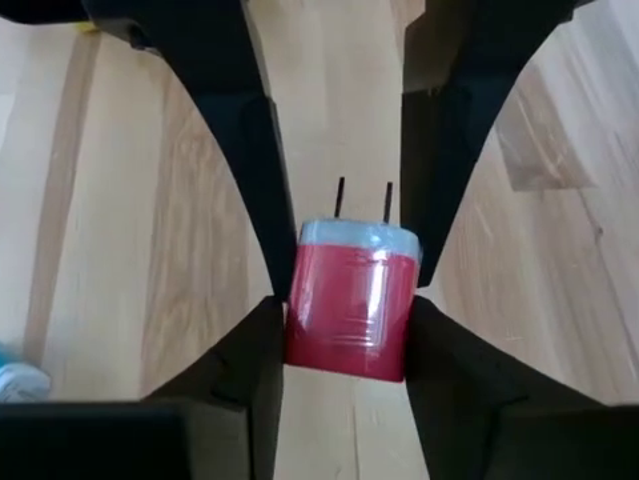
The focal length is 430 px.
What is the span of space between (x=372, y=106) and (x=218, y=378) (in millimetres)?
200

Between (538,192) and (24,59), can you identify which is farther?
(24,59)

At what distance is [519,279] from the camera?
0.198m

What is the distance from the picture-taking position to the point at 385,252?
96mm

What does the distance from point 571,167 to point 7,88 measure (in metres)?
0.312

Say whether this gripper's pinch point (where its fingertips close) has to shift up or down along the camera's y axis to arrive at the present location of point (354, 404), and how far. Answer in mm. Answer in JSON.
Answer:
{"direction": "down", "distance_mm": 48}

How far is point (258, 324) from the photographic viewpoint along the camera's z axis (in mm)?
87

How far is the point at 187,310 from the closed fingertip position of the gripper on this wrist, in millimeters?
106

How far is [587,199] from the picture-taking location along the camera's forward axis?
8.44 inches

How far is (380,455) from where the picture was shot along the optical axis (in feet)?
0.555

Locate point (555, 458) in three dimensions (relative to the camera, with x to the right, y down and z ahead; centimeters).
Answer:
(2.7, 2.5, 4.9)

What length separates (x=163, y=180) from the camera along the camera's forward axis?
0.218m

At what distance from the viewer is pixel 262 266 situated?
7.86 inches

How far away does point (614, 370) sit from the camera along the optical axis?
18.3 cm

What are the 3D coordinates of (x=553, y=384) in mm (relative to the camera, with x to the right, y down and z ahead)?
(35, 22, 65)

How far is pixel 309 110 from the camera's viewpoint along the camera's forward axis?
236 mm

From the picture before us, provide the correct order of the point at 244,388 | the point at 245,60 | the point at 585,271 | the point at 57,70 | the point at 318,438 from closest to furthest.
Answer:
the point at 244,388, the point at 245,60, the point at 318,438, the point at 585,271, the point at 57,70

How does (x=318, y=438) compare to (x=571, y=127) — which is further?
(x=571, y=127)

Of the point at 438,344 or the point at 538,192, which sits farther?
the point at 538,192

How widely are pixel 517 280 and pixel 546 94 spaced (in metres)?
0.112

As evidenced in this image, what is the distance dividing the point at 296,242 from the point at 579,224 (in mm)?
163

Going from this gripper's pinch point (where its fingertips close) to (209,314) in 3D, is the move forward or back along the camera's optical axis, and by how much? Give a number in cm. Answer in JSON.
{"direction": "forward", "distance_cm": 8.1}

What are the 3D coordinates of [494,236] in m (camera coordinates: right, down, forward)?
(0.082, -0.002, 0.206)

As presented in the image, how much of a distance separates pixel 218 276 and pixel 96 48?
0.167 meters

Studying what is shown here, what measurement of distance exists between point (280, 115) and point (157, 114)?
68 millimetres

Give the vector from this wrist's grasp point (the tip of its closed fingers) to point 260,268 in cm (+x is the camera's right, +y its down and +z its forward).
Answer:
(-3.4, -0.6, 9.0)

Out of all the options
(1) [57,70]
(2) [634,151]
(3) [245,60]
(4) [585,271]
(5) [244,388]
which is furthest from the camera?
(1) [57,70]
